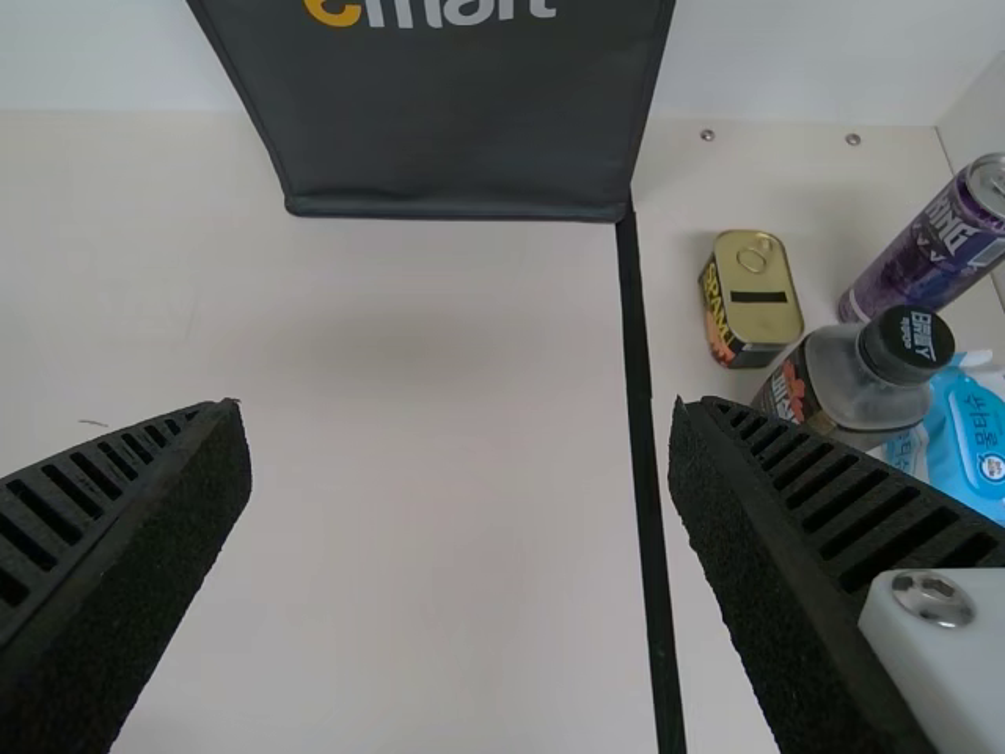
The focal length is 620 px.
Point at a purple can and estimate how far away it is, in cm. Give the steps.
Position in the image: (935, 244)
Edges: (910, 224), (972, 284)
Span in the image = √((972 - 910)² + (284 - 224)²) = 86 px
True span ≈ 5.7 cm
Distance = focal length · true span / span in the image = 620 · 5.7 / 86 = 41.1 cm
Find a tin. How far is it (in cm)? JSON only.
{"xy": [752, 299], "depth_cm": 46.5}
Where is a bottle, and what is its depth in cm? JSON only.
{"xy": [856, 377], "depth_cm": 34.3}
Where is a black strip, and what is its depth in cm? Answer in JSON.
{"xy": [644, 424], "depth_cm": 46.5}
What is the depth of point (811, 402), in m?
0.368
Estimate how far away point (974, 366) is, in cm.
47.5
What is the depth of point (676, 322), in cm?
50.2
